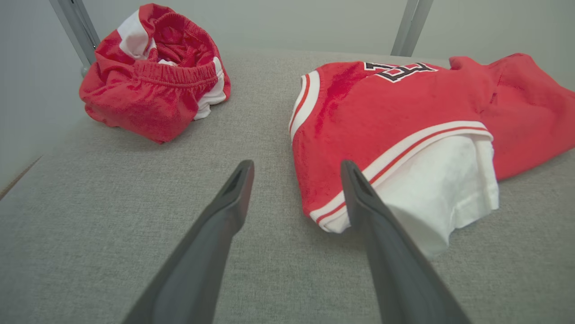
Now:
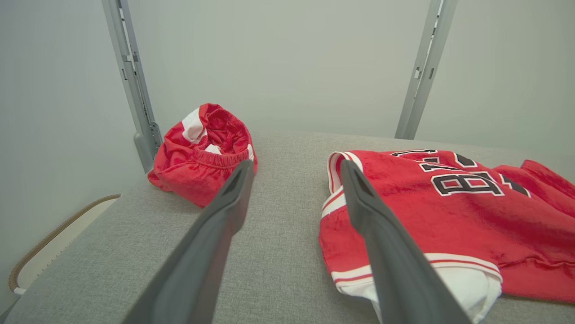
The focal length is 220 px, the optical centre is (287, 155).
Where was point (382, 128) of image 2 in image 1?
[375, 49]
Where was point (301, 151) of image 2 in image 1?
[285, 70]
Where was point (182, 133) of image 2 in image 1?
[119, 45]
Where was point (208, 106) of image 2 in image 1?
[153, 8]
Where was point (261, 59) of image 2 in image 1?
out of view
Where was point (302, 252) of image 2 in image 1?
[296, 188]
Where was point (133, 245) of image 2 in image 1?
[72, 197]
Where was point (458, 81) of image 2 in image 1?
out of view
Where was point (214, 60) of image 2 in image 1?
out of view
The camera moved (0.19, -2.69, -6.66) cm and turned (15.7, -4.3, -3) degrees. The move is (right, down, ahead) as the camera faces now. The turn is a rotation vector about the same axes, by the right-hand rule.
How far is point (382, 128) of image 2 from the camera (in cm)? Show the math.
Match in image 1: (375, 49)
Lens distortion: small
Without the rotation = (375, 49) rotated by (-15.7, 4.3, 3) degrees = (390, 119)
Shift in y = 119 - 128 = -9 px, too small to triangulate
Estimated depth: about 81.5 cm
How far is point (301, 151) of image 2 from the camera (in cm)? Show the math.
Match in image 1: (285, 70)
Lens distortion: small
Without the rotation = (285, 70) rotated by (-15.7, 4.3, 3) degrees = (304, 134)
Shift in y = 134 - 151 = -17 px
Pixels from centre = 134 - 155 = -21 px
Depth = (focal length * move down - pixels from centre * move ahead) / shift = (220 * (-2.69) - (-21) * (-6.66)) / (-17) = (-591.8 - 139.86) / (-17) = -731.66 / (-17) = 43.0 cm
